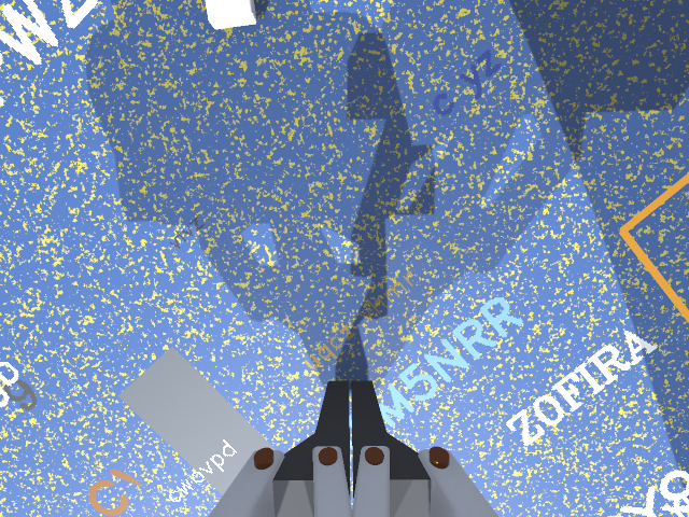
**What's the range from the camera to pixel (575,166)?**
0.094 meters

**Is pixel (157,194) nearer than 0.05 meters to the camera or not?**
no

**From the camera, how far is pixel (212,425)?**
0.106 meters

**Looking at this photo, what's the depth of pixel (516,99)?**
0.091 meters

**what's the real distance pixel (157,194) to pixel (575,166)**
0.142 meters

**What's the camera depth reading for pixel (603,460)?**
0.107 meters

